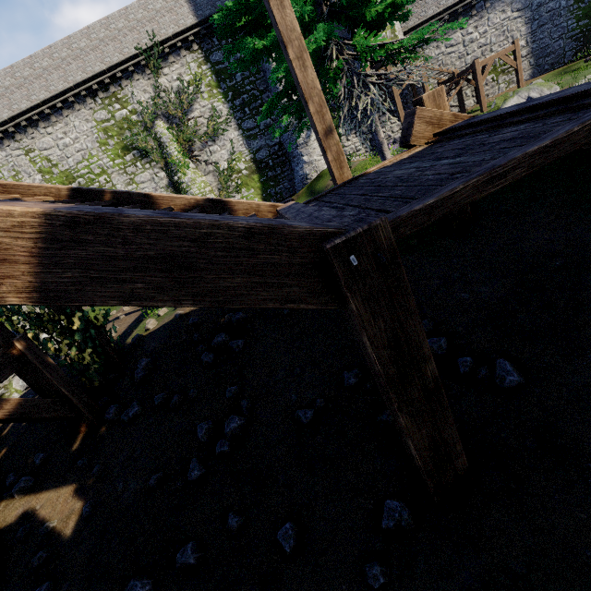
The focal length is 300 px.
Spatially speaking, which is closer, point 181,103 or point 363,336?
point 363,336

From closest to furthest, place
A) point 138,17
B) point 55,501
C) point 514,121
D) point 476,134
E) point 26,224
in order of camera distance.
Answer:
point 26,224
point 514,121
point 476,134
point 55,501
point 138,17

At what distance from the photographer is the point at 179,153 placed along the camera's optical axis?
79.2ft

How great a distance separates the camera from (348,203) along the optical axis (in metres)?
3.29

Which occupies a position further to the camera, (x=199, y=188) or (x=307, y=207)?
(x=199, y=188)

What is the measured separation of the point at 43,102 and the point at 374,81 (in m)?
26.3

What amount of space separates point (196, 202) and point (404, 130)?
346 centimetres

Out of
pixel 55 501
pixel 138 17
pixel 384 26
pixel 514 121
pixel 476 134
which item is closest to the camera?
pixel 514 121

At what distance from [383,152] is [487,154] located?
6.52 meters

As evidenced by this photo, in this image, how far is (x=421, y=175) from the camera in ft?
9.46

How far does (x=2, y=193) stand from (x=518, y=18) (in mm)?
35082

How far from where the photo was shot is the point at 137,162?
24.3 m

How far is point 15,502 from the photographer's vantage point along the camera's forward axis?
4.78 metres

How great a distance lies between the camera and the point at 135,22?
2102cm

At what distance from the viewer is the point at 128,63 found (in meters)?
21.8

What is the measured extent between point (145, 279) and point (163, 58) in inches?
1134

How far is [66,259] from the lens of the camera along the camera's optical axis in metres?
1.54

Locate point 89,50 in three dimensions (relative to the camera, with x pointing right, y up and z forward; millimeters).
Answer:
(-14733, 17501, 21094)

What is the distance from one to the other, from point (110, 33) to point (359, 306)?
98.4 ft

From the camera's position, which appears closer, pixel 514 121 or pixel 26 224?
pixel 26 224

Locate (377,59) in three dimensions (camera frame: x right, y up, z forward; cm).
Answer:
(197, 570, 714)

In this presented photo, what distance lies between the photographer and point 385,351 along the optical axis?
196 cm

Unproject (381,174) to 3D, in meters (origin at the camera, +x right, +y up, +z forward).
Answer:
(1.15, 1.60, 3.93)
